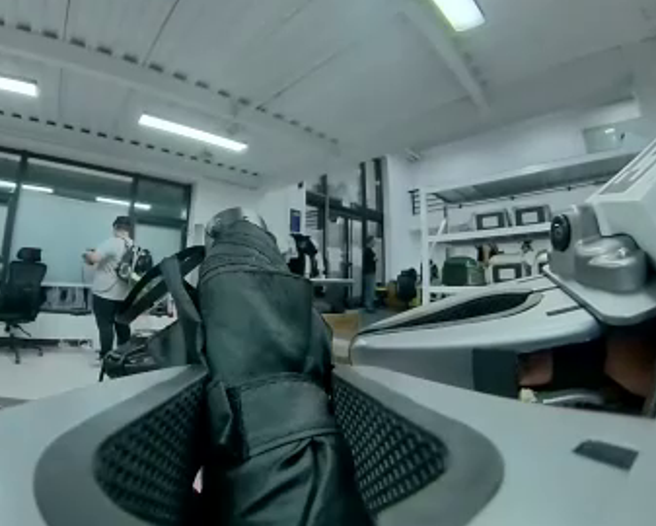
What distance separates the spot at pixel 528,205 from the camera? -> The z-distance from the camera to the spot at pixel 528,205 is 220 cm.
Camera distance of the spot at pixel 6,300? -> The spot at pixel 6,300 lies at roughly 209 cm from the camera.
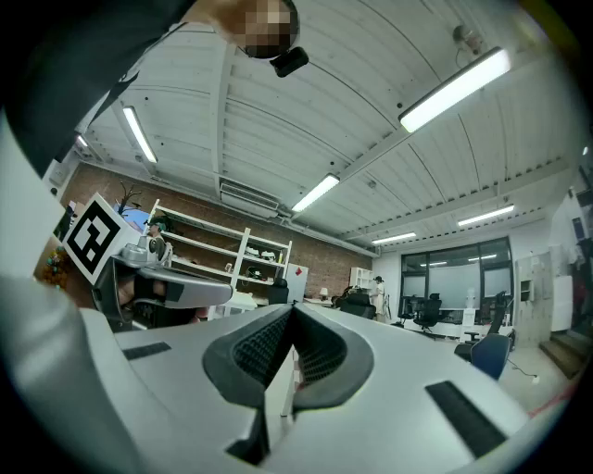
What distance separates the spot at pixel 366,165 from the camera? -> The z-distance from the camera to the spot at pixel 366,165 is 154 cm.
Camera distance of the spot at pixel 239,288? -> The spot at pixel 239,288 lies at roughly 305 cm from the camera.
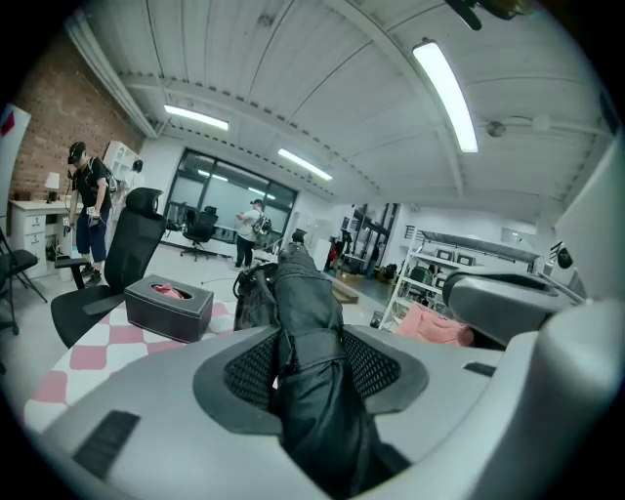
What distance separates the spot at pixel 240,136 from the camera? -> The z-distance from the camera to the spot at pixel 240,136 is 266 cm.
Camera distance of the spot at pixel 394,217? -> The spot at pixel 394,217 lies at roughly 749 cm from the camera.
